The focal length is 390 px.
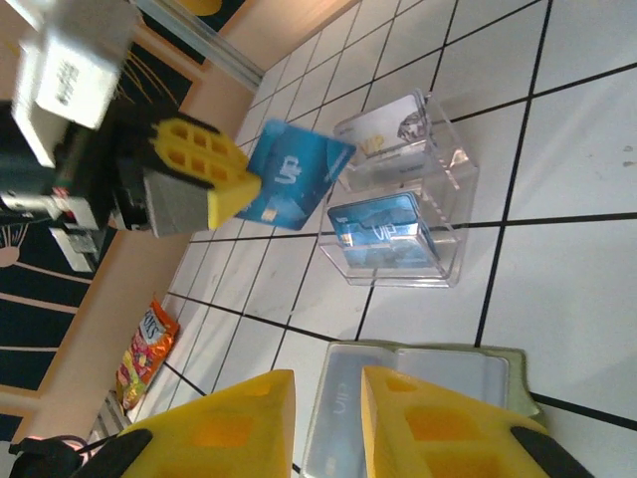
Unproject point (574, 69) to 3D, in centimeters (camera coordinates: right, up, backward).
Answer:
(17.1, 11.6, -25.9)

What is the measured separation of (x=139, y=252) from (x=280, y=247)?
0.42 metres

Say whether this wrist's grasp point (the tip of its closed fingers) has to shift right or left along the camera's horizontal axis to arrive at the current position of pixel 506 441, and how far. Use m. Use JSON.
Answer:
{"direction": "right", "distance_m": 0.026}

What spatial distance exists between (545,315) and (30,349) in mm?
764

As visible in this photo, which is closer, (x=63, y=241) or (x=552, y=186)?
(x=63, y=241)

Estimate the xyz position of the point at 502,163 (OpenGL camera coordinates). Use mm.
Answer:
(128, 55, -272)

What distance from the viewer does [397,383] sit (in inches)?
3.14

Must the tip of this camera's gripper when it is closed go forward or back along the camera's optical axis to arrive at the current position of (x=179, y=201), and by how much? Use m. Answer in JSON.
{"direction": "forward", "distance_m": 0.115}

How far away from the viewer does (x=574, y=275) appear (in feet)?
0.68

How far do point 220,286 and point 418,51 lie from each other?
38.1 centimetres

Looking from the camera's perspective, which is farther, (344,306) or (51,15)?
(344,306)

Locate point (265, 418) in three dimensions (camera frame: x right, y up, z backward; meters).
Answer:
(-0.009, -0.030, -0.067)

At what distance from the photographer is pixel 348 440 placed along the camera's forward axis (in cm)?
25.8

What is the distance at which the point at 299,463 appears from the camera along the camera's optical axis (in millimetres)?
296

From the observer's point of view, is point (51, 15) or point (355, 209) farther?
point (355, 209)

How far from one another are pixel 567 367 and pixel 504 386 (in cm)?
3.2

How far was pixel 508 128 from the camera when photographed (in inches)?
11.04

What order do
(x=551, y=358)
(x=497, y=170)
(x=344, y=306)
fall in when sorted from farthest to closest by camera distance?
(x=344, y=306), (x=497, y=170), (x=551, y=358)

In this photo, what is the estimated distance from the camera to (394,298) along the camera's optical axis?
0.29m

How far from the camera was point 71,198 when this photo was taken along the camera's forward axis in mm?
171

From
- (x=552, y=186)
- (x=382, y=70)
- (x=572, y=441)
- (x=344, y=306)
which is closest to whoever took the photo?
(x=572, y=441)

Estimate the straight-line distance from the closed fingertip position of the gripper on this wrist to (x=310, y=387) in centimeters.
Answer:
24.6

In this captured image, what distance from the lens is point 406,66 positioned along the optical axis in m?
0.42

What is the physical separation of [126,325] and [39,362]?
14.5cm

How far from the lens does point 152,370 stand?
0.57 m

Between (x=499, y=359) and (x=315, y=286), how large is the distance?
19.4 cm

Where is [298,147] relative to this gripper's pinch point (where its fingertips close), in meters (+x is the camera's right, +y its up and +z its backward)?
(-0.013, 0.087, -0.125)
